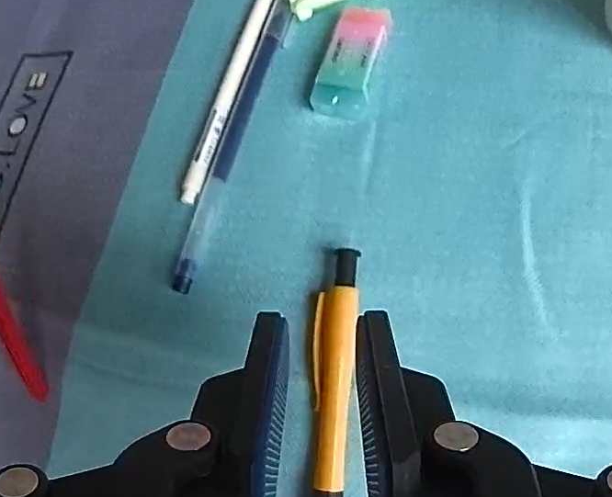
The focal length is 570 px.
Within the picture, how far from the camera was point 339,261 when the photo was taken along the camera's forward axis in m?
0.192

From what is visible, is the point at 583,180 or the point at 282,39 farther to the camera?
the point at 282,39

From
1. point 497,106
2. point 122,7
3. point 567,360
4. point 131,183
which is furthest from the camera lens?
point 122,7

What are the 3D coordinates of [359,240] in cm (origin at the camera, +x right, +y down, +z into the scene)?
(1.9, -0.3, 19.6)

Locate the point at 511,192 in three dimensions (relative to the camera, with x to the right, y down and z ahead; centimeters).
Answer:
(7.1, -1.8, 18.7)

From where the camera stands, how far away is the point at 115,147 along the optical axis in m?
0.236

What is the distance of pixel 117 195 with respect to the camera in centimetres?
22.8

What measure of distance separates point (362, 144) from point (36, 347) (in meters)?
0.157

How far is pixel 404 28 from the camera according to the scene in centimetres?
21.7

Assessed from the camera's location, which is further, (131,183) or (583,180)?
(131,183)

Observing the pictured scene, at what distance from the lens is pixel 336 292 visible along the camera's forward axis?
0.614 ft

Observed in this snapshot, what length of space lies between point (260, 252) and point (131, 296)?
0.054 m

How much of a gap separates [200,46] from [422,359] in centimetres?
16.5

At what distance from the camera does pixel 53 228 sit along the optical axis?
0.760 ft

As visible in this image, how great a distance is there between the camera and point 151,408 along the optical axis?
19.7cm

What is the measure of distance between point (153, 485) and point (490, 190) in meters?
0.154

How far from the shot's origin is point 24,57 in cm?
27.2

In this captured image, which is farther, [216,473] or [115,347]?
[115,347]

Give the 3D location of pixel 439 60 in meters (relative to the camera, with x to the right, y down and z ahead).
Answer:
(0.052, -0.073, 0.209)

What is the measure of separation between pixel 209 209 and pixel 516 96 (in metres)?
0.125

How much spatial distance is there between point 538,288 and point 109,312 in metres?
0.158

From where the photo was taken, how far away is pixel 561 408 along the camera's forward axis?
6.35 inches

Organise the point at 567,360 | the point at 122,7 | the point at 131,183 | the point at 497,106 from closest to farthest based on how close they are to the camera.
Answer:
the point at 567,360 → the point at 497,106 → the point at 131,183 → the point at 122,7
